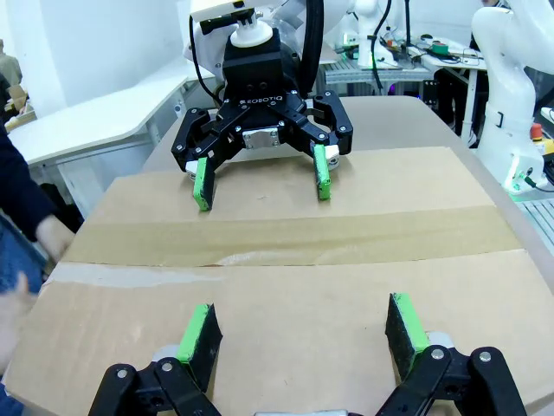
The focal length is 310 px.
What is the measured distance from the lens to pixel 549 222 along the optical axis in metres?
0.46

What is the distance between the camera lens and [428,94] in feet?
4.83

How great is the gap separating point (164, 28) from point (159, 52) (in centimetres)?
30.4

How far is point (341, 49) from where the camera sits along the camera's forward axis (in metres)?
1.77

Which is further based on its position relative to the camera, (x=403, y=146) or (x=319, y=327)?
(x=403, y=146)

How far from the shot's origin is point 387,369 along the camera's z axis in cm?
11.9

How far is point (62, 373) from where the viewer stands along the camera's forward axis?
0.12m

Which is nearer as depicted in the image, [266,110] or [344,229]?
[344,229]

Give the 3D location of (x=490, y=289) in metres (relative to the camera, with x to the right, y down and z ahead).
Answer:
(0.116, 0.042, 0.140)

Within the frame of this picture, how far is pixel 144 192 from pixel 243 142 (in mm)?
103

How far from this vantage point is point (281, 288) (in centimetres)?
17.3

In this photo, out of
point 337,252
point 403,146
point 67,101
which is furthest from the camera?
point 67,101

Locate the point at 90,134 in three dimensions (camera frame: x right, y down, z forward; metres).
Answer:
(-0.540, -0.225, 0.782)

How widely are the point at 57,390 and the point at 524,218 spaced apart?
0.50 m

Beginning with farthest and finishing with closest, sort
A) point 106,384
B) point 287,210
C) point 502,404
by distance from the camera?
point 287,210
point 106,384
point 502,404

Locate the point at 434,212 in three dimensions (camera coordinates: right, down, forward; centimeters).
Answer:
(11.3, 0.0, 20.5)

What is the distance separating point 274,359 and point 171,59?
284.6cm

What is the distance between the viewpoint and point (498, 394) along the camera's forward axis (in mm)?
63

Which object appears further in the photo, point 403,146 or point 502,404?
point 403,146

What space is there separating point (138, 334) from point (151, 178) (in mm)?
182

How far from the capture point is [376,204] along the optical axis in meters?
0.22

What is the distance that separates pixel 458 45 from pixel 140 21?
2.33 metres

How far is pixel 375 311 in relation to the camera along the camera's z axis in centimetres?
15.2
